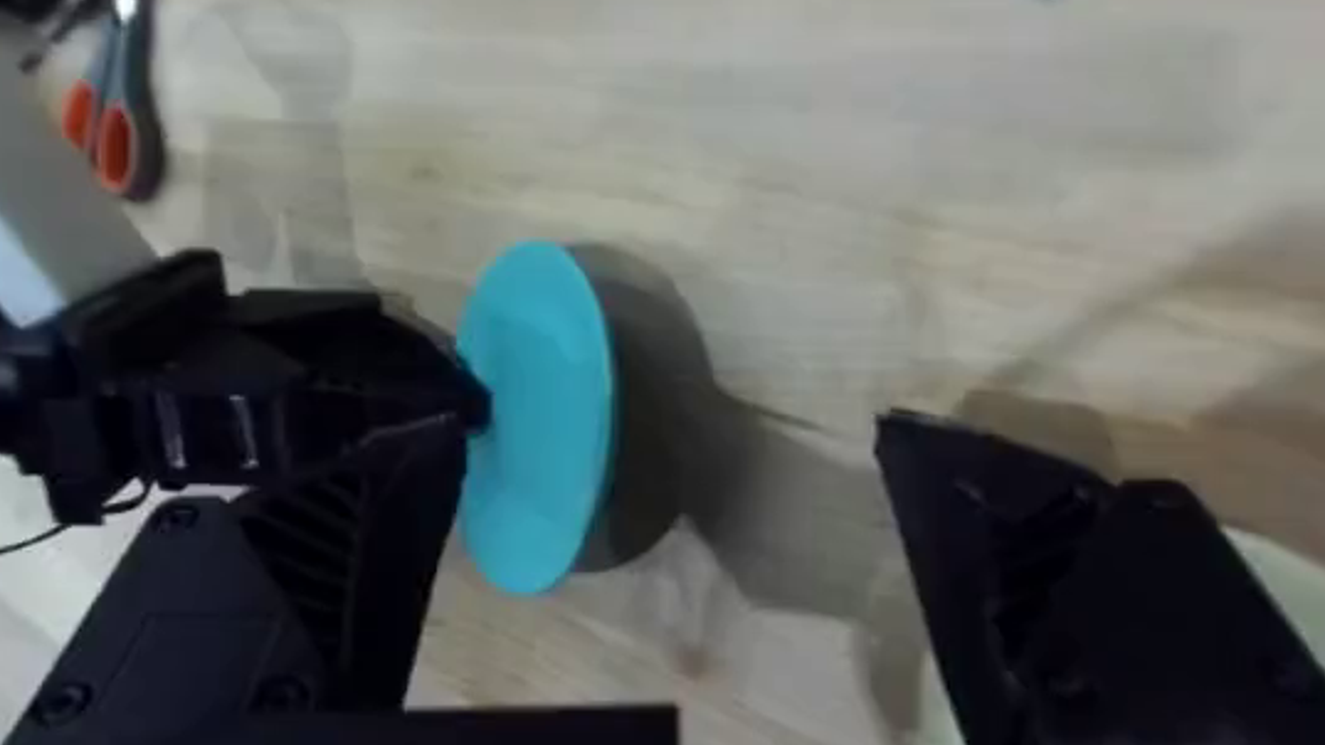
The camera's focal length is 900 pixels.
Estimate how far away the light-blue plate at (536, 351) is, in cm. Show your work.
Actual span ≈ 11.3 cm
Edges: (534, 242), (539, 590)
Apparent span = √((539 - 534)² + (590 - 242)²) = 348 px
Distance from the camera = focal length × actual span / apparent span = 900 × 11.3 / 348 = 29.2 cm
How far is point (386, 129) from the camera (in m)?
0.367
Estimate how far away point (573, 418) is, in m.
0.282
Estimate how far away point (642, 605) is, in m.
0.299
